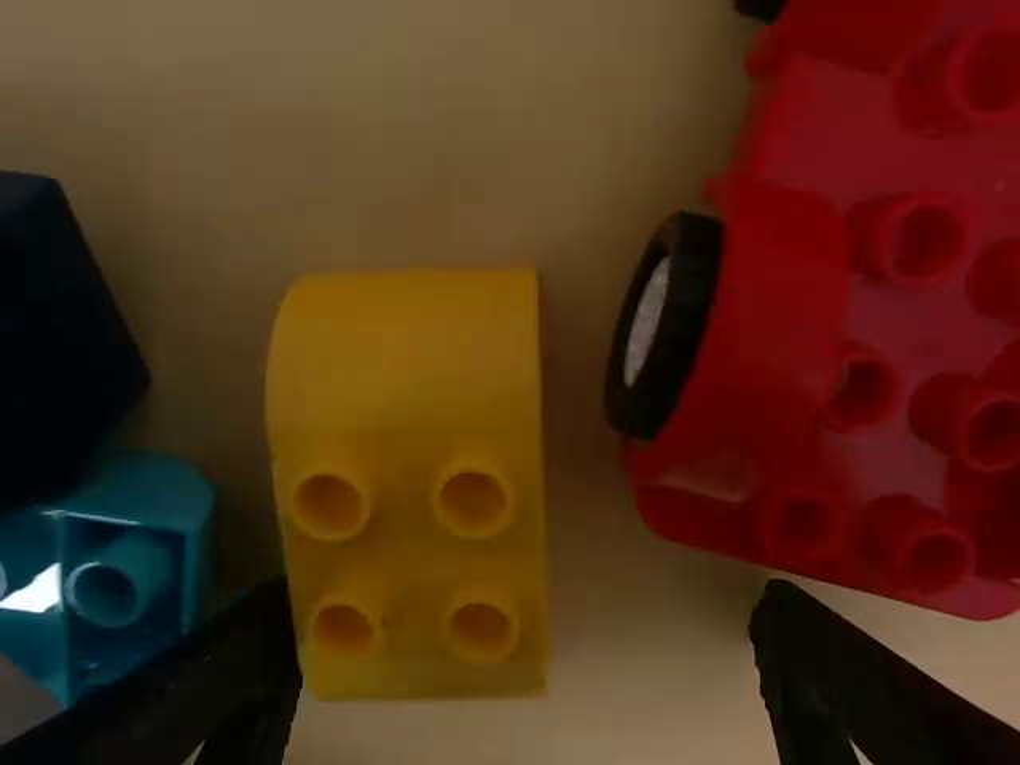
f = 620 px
I'm wondering whether the yellow curved block at column 418, row 480 is less wide than 6.7 cm. Reply YES or NO.
YES.
How long is the yellow curved block at column 418, row 480 please?
Somewhere around 5.5 cm.
Depth to the dark block at column 54, row 341, please.
Around 7.2 cm.
